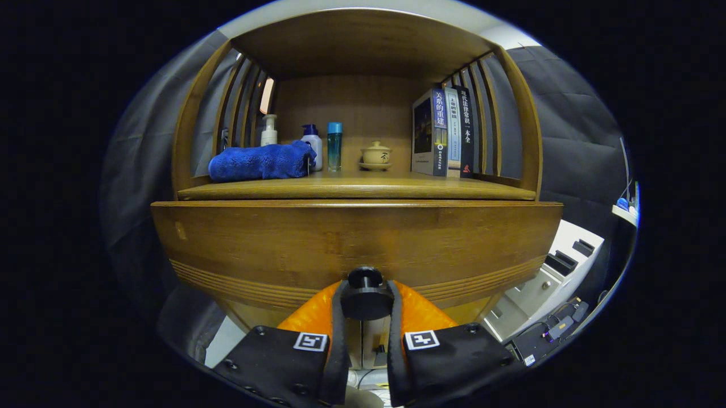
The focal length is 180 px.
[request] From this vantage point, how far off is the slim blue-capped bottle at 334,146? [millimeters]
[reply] 469 mm.
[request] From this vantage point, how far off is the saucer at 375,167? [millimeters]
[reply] 465 mm.
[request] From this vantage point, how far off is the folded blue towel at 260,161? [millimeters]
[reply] 247 mm.
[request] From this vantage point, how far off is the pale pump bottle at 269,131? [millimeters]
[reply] 429 mm.
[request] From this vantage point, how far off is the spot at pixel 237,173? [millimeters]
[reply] 242 mm.
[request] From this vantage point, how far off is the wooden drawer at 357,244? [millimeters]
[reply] 142 mm.
